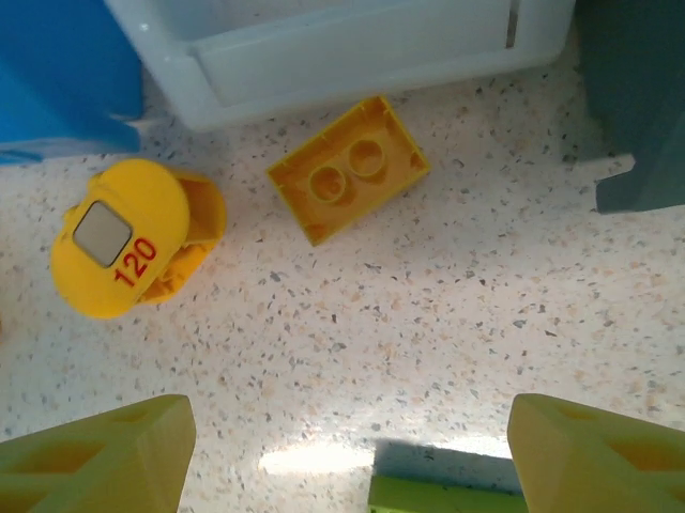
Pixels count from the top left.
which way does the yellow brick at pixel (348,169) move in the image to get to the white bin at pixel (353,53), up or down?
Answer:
up
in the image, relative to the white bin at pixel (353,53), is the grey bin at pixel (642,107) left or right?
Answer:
right
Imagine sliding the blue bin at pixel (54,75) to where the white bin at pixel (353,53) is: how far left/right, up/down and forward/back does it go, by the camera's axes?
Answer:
right 8.4 cm, then up 1.0 cm, then forward 0.8 cm
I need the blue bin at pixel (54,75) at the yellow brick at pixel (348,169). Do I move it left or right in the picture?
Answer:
right
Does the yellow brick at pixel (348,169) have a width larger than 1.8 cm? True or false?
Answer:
true
